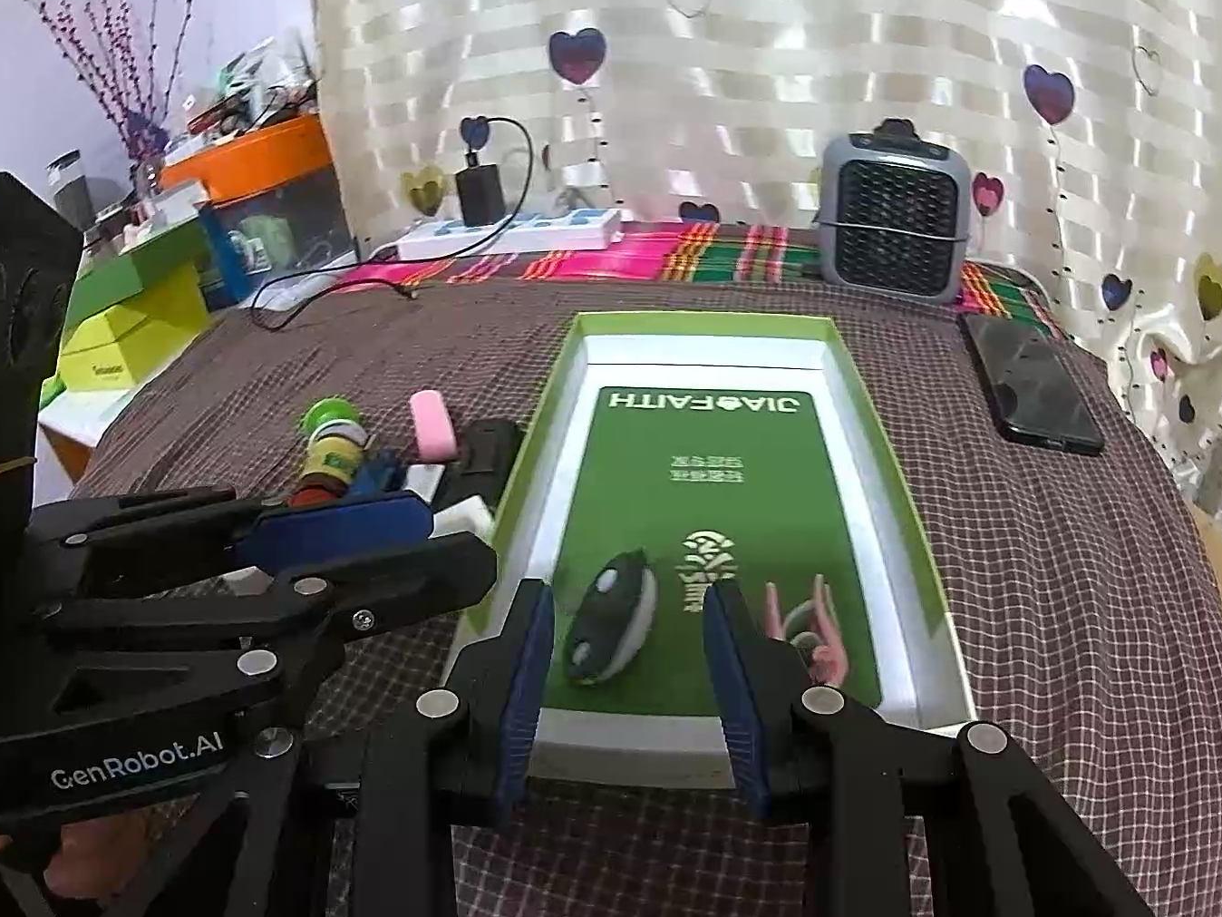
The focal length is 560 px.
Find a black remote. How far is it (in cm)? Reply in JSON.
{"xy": [609, 631], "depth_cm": 16.7}
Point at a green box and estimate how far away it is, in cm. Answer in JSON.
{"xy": [898, 482], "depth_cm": 19.0}
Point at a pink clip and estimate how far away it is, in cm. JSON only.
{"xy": [830, 658], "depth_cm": 15.3}
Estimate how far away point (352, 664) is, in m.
0.19
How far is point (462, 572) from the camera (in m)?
0.13
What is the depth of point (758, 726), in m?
0.07
